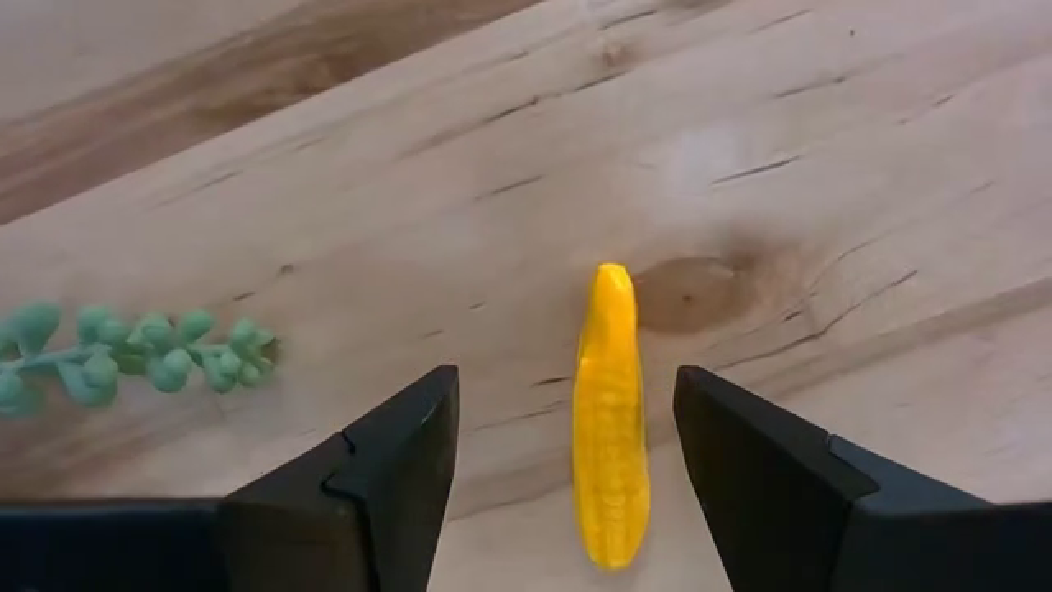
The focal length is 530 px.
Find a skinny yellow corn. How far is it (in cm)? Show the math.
Position in the image: (612, 482)
Endpoints: (574, 416), (643, 415)
Size in pixels = √((643 − 574)² + (416 − 415)²) = 69 px
Real size ≈ 1.5 cm
Depth = focal length × real size / size in pixels = 530 × 1.5 / 69 = 11.5 cm
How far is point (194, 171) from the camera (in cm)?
11.2
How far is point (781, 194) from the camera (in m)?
0.11
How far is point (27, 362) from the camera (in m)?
0.11
